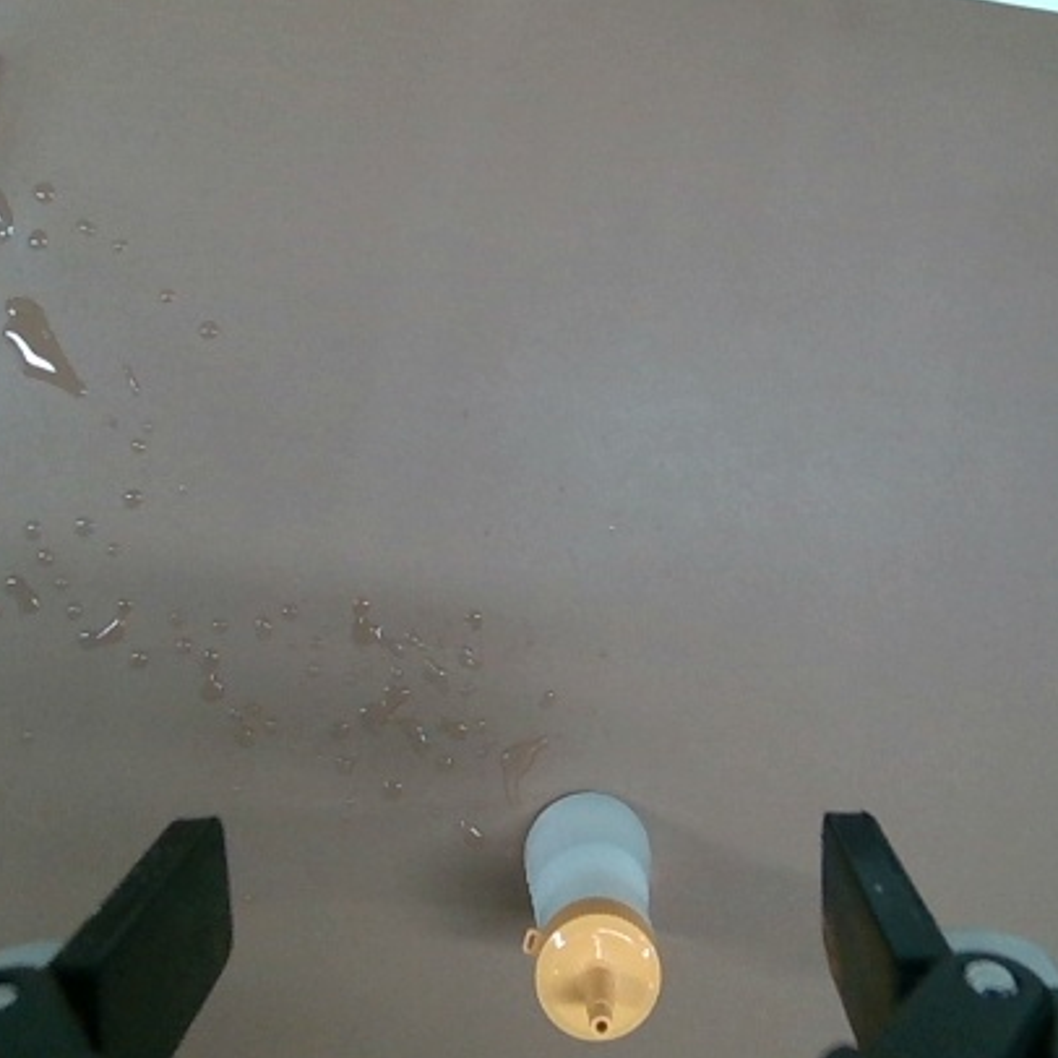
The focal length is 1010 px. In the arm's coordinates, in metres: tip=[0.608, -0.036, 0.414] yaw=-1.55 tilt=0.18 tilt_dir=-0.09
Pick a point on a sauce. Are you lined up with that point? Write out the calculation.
Sauce: at (595, 900)
Spot straight below the gripper: (557, 608)
Gap right in the image ≈ 0.017 m
Gap up in the image ≈ -0.112 m
Image right, in the arm's axes = (cos(yaw), sin(yaw)) = (cos(-1.55), sin(-1.55)) = (0.021, -1.000)
Image up, in the arm's axes = (-sin(yaw), cos(yaw)) = (1.000, 0.021)
Move = gap right × image right + gap up × image up = 0.017 × (0.021, -1.000) + (-0.112) × (1.000, 0.021) = (-0.112, -0.019) m
Goal = tip + move = (0.608, -0.036) + (-0.112, -0.019) = (0.496, -0.055) m
Length of the move = √((-0.112)² + (-0.019)²) = 0.114 m
Lined up (within 0.02 m)? 0.114 ≥ 0.02, so no
